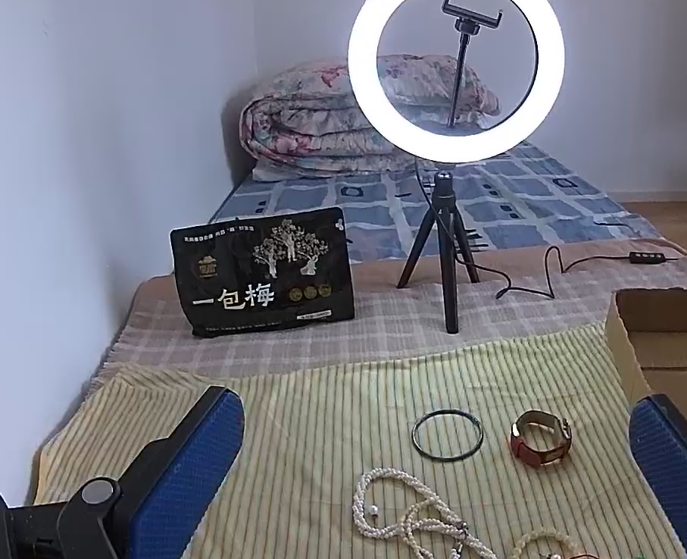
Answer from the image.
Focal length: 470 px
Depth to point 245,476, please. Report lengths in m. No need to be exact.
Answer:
0.40 m
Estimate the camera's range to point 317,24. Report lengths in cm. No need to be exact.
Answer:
155 cm
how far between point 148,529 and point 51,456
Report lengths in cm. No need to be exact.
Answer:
46 cm
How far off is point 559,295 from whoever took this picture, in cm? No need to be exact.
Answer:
62 cm
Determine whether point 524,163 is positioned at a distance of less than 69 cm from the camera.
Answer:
Nope
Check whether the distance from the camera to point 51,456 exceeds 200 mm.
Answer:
Yep
